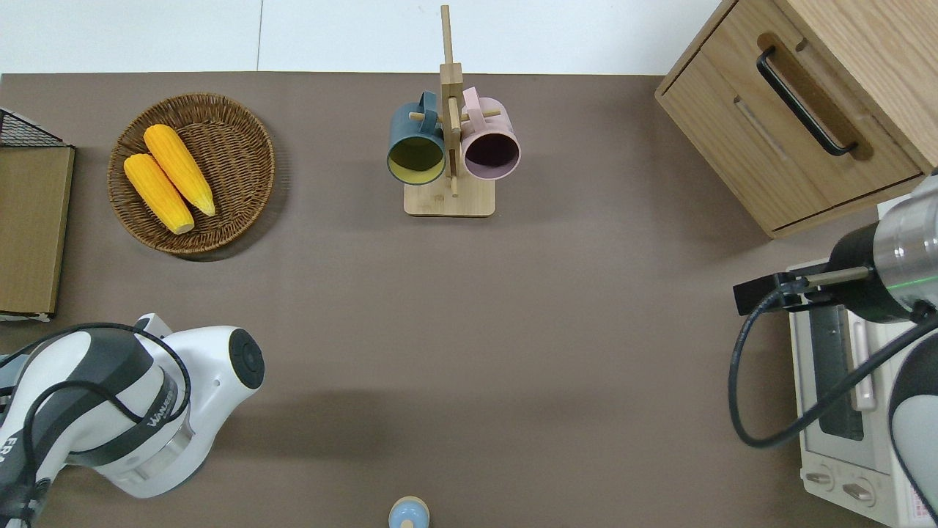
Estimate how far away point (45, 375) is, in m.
0.41
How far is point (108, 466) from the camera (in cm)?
45.0
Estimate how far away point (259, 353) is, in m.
0.58
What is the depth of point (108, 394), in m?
0.42
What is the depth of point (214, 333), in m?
0.54
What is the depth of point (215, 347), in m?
0.53
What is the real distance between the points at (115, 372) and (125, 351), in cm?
2.1
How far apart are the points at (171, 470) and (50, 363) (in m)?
0.14
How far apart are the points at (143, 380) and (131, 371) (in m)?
0.01
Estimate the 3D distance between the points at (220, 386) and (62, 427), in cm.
13.9
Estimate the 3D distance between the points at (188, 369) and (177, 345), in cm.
3.3
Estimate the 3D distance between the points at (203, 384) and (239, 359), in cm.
4.1
